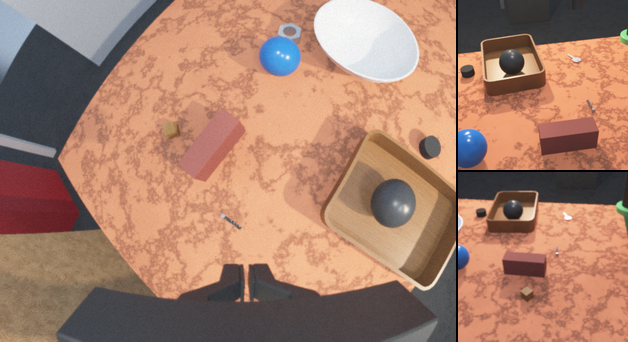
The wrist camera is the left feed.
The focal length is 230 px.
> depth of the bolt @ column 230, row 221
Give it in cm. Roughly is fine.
approx. 33 cm
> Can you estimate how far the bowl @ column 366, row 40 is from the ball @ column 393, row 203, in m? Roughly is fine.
approx. 0.30 m
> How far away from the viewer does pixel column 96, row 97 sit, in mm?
approx. 469 mm
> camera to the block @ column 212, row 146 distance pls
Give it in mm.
approx. 315 mm
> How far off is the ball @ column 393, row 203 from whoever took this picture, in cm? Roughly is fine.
approx. 22 cm
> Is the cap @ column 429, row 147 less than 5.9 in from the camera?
no
